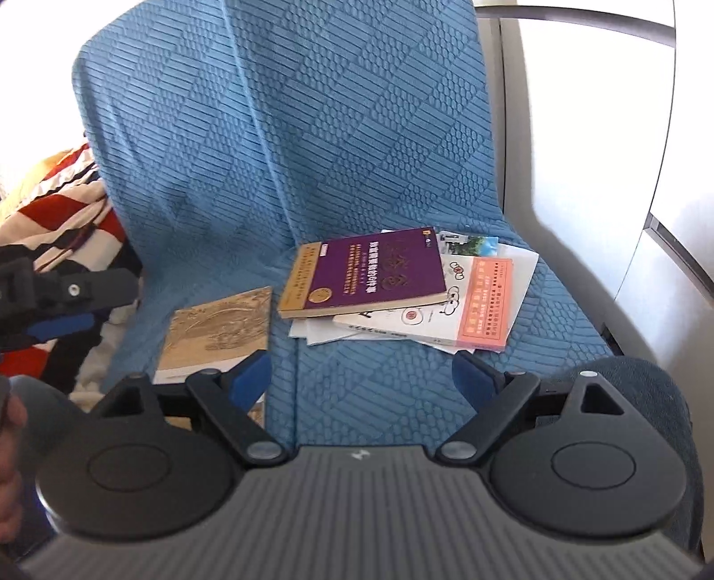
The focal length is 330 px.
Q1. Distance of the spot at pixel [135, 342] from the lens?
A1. Around 18.5 inches.

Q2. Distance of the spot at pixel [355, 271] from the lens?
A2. Around 17.3 inches.

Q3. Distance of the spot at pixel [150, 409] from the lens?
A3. Around 2.5 inches.

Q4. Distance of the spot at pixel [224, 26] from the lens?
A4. Around 13.5 inches.

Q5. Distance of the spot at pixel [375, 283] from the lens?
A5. Around 16.4 inches.

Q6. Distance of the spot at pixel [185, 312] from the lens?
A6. Around 19.2 inches.

